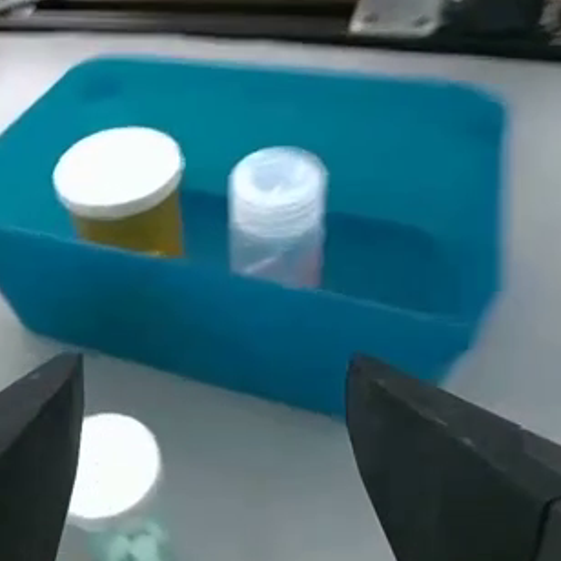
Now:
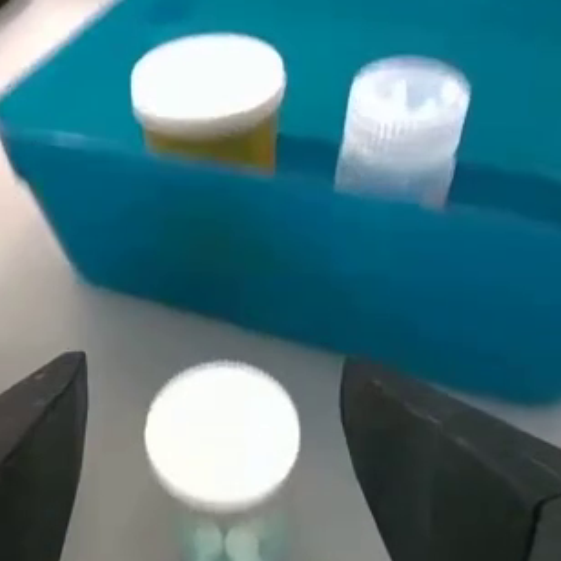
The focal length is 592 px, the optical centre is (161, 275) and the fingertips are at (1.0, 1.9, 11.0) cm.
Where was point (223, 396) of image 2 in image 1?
[107, 437]
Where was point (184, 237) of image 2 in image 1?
[104, 300]
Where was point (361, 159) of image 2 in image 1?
[245, 232]
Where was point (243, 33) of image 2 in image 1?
[147, 126]
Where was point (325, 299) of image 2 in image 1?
[213, 348]
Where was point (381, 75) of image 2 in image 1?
[257, 167]
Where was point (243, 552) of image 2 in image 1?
[145, 555]
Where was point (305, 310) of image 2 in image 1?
[200, 356]
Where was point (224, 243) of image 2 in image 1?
[134, 305]
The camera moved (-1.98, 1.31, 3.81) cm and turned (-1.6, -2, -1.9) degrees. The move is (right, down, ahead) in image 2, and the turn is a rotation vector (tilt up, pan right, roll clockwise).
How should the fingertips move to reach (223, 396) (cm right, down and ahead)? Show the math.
Same point in image 1: (107, 437)
Lens distortion: small
Without the rotation = (107, 437) rotated by (1.6, 2, 1.9) degrees = (123, 417)
Disparity in x = 123 - 223 = -100 px
Pixels from centre = 123 - 161 = -38 px
Depth = (focal length * move right - pixels from centre * move ahead) / disparity = (592 * (-1.98) - (-38) * 3.81) / (-100) = (-1172.16 - (-144.78)) / (-100) = -1027.38 / (-100) = 10.3 cm
Right of the camera = (x - centre x) * depth / focal length = (223 - 161) * 10.3 / 592 = 1.1 cm
Down from the camera = (y - centre y) * depth / focal length = (396 - 275) * 10.3 / 592 = 2.1 cm
From the fingertips = (right, down, depth) - fingertips = (1.1, 2.1, 10.3) - (1.0, 1.9, 11.0) = (0.1, 0.2, -0.7) cm
Between the fingers? yes
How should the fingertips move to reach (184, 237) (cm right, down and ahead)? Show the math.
Same point in image 1: (104, 300)
Lens distortion: small
Without the rotation = (104, 300) rotated by (1.6, 2, 1.9) degrees = (124, 282)
Disparity in x = 124 - 184 = -60 px
Pixels from centre = 124 - 161 = -37 px
Depth = (focal length * move right - pixels from centre * move ahead) / disparity = (592 * (-1.98) - (-37) * 3.81) / (-60) = (-1172.16 - (-140.97)) / (-60) = -1031.19 / (-60) = 17.2 cm
Right of the camera = (x - centre x) * depth / focal length = (184 - 161) * 17.2 / 592 = 0.7 cm
Down from the camera = (y - centre y) * depth / focal length = (237 - 275) * 17.2 / 592 = -1.1 cm
From the fingertips = (right, down, depth) - fingertips = (0.7, -1.1, 17.2) - (1.0, 1.9, 11.0) = (-0.3, -3.0, 6.2) cm
Between the fingers? no
